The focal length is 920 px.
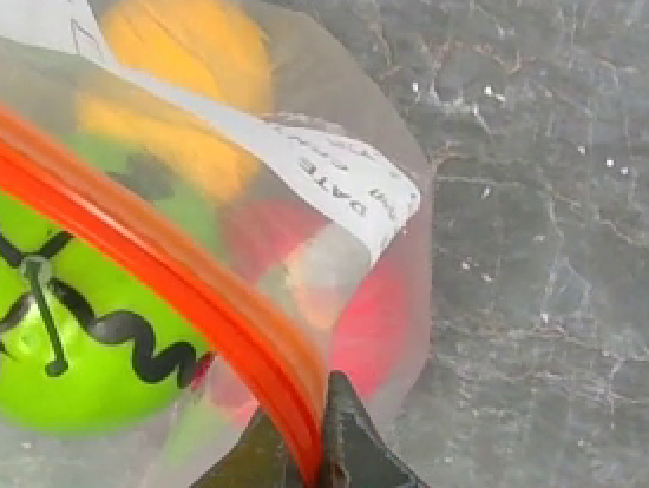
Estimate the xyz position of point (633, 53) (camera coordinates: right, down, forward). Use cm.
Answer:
(13.4, -8.2, 40.1)

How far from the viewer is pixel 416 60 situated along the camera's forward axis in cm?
39.1

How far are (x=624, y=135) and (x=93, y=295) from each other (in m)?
0.296

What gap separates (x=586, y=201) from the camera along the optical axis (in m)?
0.394

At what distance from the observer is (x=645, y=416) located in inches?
15.38

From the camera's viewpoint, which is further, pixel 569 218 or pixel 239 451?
pixel 569 218

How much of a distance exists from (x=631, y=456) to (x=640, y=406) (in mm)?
21

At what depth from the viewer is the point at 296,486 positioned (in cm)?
9.7

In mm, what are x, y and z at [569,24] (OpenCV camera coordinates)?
(105, -94, 399)

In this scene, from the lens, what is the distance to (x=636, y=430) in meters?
0.390

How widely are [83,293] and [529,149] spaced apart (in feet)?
0.887

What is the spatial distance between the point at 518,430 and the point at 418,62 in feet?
0.527

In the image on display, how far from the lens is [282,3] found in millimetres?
388

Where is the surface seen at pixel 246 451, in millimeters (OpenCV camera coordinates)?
(-9, 24, 107)

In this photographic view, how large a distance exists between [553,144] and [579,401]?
0.110 m

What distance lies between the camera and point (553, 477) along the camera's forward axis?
1.264ft

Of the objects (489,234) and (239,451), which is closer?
(239,451)

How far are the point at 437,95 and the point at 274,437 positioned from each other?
297mm

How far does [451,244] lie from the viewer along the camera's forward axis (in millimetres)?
388

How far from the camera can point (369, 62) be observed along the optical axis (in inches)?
15.33
